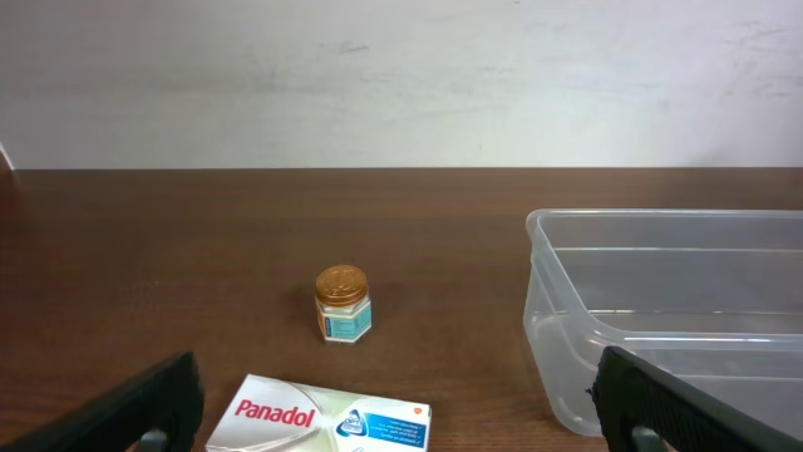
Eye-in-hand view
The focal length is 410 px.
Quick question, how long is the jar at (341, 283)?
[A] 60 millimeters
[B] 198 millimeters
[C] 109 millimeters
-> [A]
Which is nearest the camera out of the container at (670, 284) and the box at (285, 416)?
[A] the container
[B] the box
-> [B]
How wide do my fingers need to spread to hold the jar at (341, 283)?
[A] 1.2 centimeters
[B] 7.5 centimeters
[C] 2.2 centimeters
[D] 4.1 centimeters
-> [D]
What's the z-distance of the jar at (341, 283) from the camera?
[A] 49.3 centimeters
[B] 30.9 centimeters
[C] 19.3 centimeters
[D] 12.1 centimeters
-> [B]
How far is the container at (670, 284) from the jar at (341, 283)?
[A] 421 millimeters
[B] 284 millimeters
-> [B]
